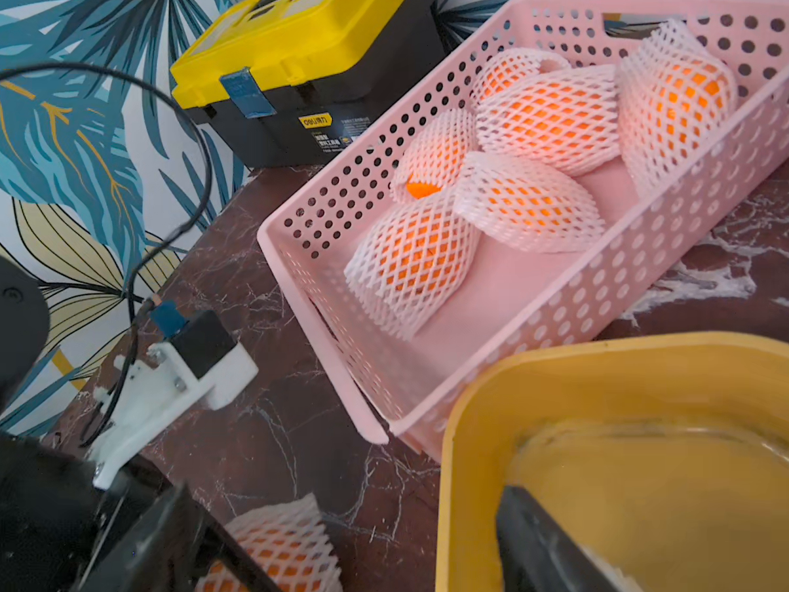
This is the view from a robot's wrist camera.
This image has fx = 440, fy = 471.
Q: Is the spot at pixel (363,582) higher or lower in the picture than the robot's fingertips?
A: lower
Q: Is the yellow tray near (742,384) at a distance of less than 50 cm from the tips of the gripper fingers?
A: yes
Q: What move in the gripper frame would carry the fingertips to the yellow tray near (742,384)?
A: 17.9 cm right, 4.8 cm down, 9.2 cm forward
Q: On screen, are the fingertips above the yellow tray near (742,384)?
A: no
